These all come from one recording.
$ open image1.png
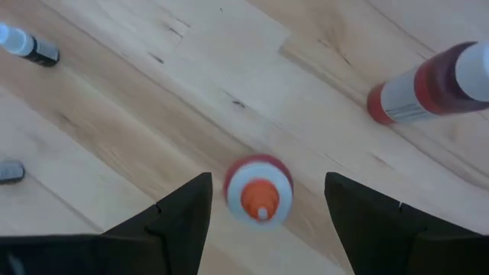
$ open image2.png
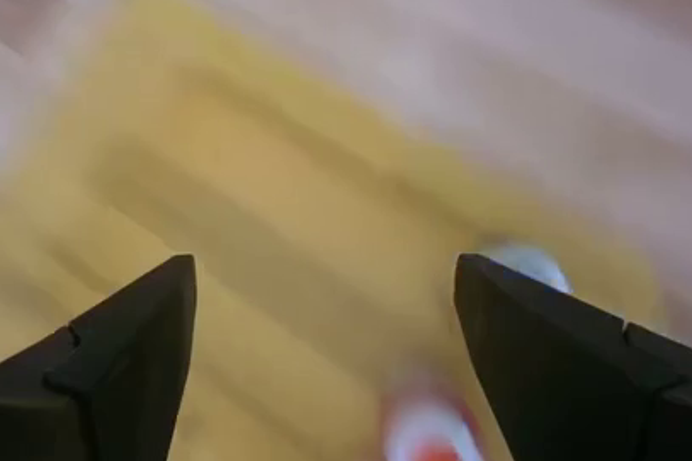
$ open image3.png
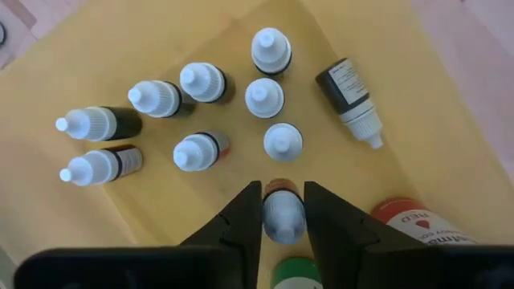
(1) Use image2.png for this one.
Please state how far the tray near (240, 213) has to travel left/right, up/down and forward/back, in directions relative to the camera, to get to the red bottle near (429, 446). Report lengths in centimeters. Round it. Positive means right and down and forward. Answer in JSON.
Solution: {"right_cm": 9, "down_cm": 10, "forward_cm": -4}
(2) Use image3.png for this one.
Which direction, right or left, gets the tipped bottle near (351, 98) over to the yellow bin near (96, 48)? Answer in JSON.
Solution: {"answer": "left"}
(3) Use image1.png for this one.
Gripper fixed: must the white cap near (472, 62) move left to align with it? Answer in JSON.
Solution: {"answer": true}
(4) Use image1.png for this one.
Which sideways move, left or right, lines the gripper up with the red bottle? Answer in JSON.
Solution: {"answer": "right"}
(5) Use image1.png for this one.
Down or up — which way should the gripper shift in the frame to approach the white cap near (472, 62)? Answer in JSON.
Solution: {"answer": "up"}
